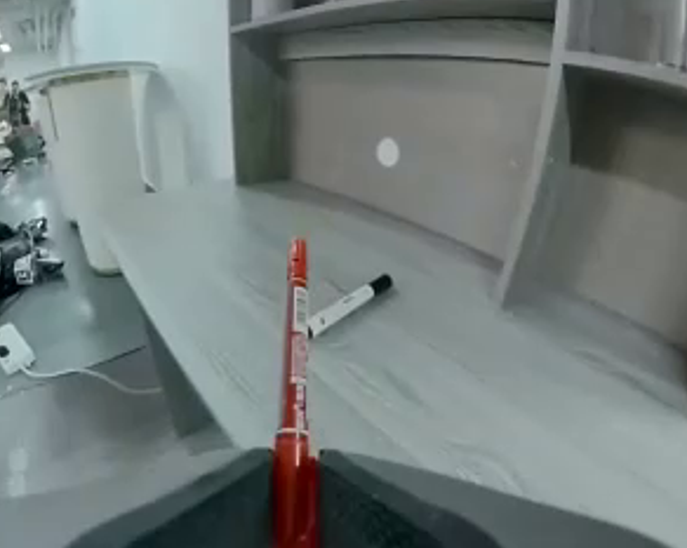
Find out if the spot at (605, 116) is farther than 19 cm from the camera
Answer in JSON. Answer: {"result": true}
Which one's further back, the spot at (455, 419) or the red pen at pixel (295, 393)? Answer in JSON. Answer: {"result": "spot at (455, 419)"}
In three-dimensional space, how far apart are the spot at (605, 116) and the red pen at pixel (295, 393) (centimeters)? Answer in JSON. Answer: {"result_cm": 46.2}
